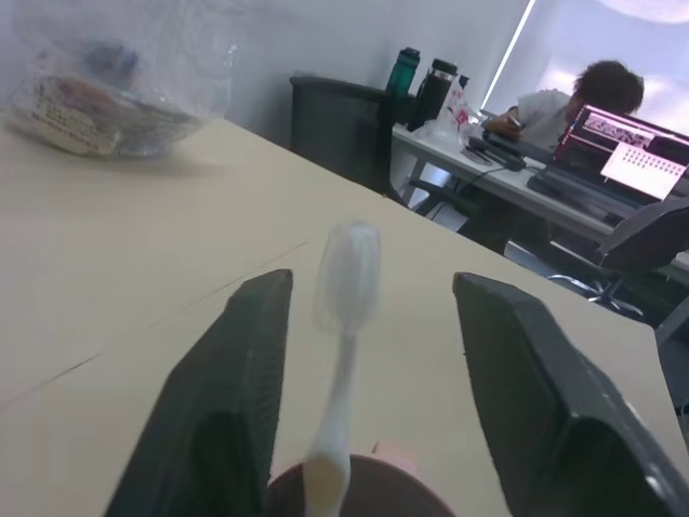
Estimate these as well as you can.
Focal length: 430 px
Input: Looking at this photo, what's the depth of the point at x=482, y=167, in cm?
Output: 124.9 cm
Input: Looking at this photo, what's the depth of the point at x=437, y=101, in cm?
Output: 137.0 cm
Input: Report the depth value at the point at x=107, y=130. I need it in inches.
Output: 18.2 in
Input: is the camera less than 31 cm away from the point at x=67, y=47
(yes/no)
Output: no
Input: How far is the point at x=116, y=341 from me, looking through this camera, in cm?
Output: 29.2 cm
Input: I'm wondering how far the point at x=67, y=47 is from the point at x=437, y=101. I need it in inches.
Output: 44.6 in
